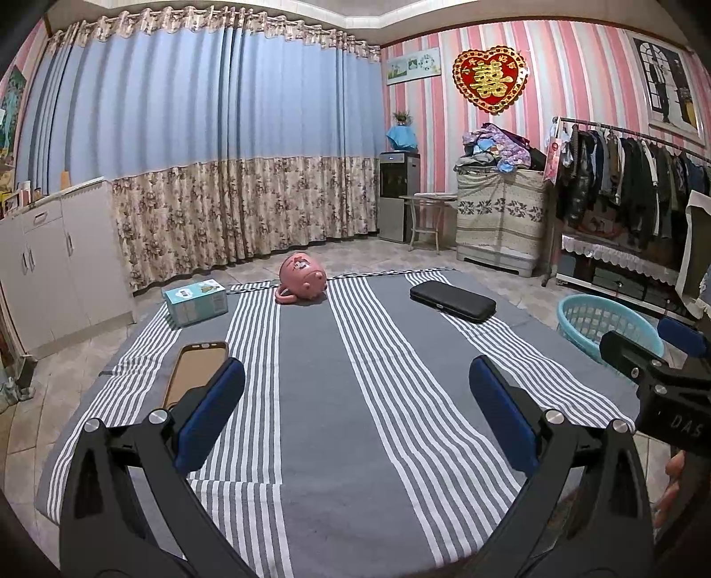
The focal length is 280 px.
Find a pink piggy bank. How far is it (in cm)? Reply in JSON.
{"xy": [301, 283], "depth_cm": 48.7}
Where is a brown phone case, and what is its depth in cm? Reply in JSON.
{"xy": [195, 366], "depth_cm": 30.2}
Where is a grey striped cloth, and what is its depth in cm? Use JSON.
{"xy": [355, 400], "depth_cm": 27.0}
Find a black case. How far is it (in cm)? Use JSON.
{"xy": [453, 301], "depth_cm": 45.4}
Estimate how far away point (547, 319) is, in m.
1.310
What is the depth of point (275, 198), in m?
2.476
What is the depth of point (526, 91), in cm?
173.2
